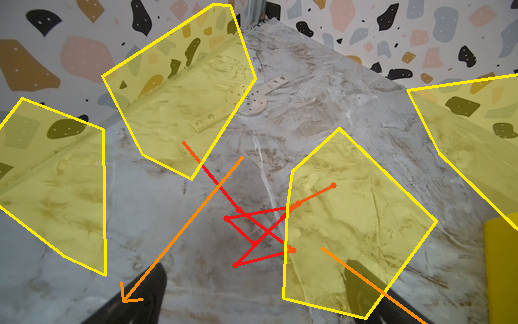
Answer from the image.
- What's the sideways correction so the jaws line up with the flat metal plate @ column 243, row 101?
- left 1.5 centimeters
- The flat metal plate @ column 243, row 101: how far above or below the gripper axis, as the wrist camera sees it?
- up 5.1 centimeters
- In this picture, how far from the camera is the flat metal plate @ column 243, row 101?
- 28.6 centimeters
